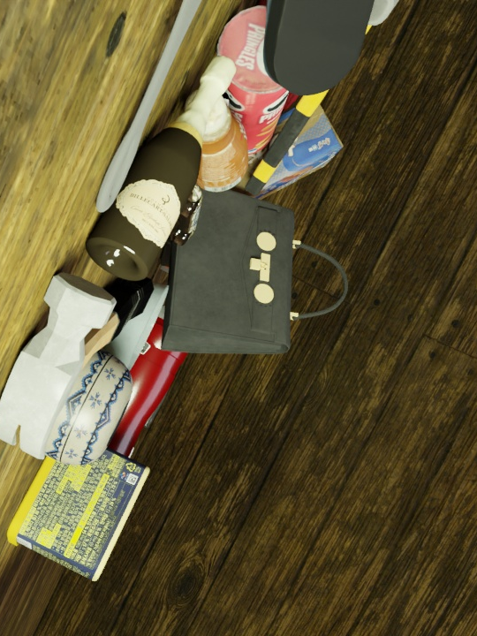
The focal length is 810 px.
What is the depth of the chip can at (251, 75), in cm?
77.9
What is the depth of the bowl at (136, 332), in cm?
85.0
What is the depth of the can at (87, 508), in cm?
87.3
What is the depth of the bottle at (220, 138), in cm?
69.1
